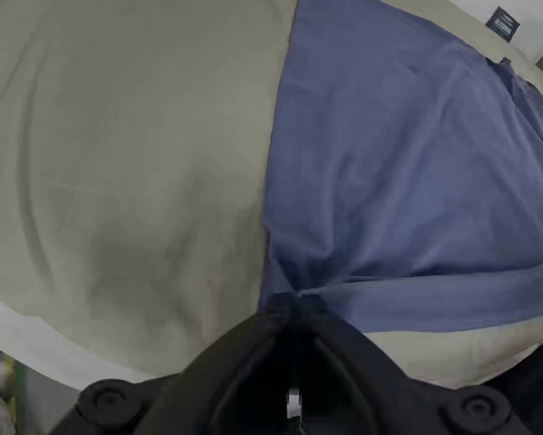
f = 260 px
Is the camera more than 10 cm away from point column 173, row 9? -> yep
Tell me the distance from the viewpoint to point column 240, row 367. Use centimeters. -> roughly 6.8 cm
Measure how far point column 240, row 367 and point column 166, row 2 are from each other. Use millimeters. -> roughly 347 mm
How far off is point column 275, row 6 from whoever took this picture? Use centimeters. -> roughly 25.3 cm
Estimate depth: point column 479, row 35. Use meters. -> roughly 0.484 m
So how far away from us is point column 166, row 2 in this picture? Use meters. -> roughly 0.220 m
